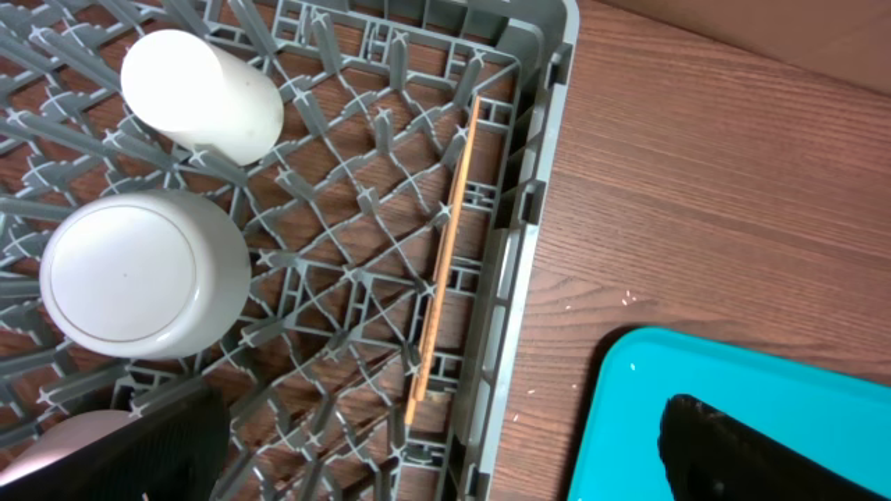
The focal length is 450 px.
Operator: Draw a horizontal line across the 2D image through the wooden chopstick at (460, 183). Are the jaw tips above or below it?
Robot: Below
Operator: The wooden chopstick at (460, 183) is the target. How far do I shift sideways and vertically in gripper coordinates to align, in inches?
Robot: Right: 0.4 in; down: 1.2 in
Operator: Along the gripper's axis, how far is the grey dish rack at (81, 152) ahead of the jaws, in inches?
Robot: 9.7 in
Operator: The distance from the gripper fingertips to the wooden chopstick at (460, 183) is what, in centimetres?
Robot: 25.2 cm
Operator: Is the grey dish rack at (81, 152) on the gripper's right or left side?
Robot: Left
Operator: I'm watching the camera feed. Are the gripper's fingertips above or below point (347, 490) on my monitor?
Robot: Above
